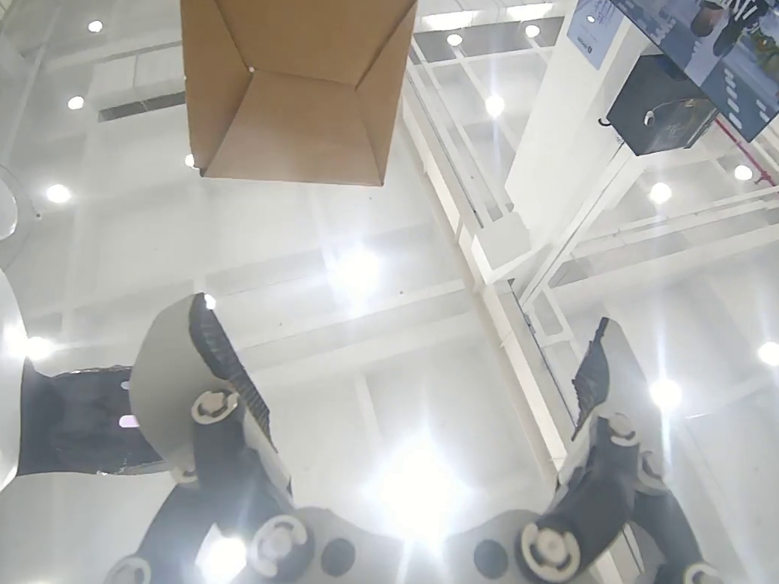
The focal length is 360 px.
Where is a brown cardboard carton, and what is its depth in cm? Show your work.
Location: (296, 34)
Edges: (183, 41), (407, 53)
Size in the image = √((407 - 183)² + (53 - 41)²) = 224 px
Actual size ≈ 7.9 cm
Distance from the camera = focal length × actual size / size in the image = 360 × 7.9 / 224 = 12.7 cm
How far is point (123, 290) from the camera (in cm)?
458.1
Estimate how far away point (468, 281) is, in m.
5.630
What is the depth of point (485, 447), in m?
4.788
